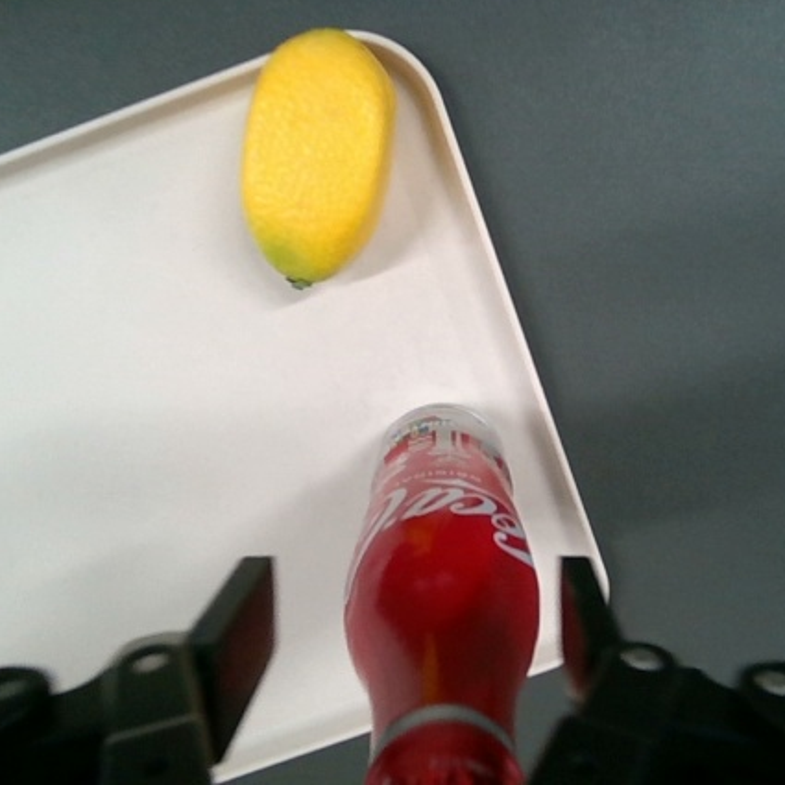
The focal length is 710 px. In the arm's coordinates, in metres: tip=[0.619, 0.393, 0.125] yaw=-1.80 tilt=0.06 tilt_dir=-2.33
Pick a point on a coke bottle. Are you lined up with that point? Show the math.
Coke bottle: at (444, 564)
Spot straight below the gripper: (406, 587)
Error right in the image ≈ 0.008 m
Error up in the image ≈ 0.004 m
Image right, in the arm's axes = (cos(yaw), sin(yaw)) = (cos(-1.80), sin(-1.80)) = (-0.227, -0.974)
Image up, in the arm's axes = (-sin(yaw), cos(yaw)) = (0.974, -0.227)
Move = error right × image right + error up × image up = 0.008 × (-0.227, -0.974) + 0.004 × (0.974, -0.227) = (0.002, -0.009) m
Goal = tip + move = (0.619, 0.393) + (0.002, -0.009) = (0.621, 0.384) m
Distance to move = √(0.002² + (-0.009)²) = 0.009 m
Lined up (within 0.02 m)? 0.009 < 0.02, so yes
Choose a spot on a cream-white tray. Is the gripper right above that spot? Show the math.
Cream-white tray: at (74, 398)
Spot straight below the gripper: (406, 587)
Error right in the image ≈ -0.135 m
Error up in the image ≈ 0.014 m
Image right, in the arm's axes = (cos(yaw), sin(yaw)) = (cos(-1.80), sin(-1.80)) = (-0.227, -0.974)
Image up, in the arm's axes = (-sin(yaw), cos(yaw)) = (0.974, -0.227)
Move = error right × image right + error up × image up = -0.135 × (-0.227, -0.974) + 0.014 × (0.974, -0.227) = (0.044, 0.128) m
Goal = tip + move = (0.619, 0.393) + (0.044, 0.128) = (0.663, 0.521) m
Distance to move = √(0.044² + 0.128²) = 0.135 m
Lined up (within 0.02 m)? 0.135 ≥ 0.02, so no
